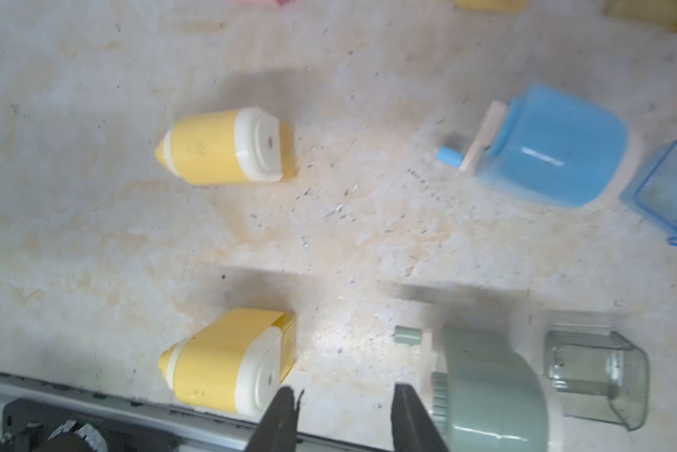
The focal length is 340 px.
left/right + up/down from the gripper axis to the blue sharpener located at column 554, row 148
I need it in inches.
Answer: right by 4.4 inches, up by 0.9 inches
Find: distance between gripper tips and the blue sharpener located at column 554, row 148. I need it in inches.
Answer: 6.5 inches
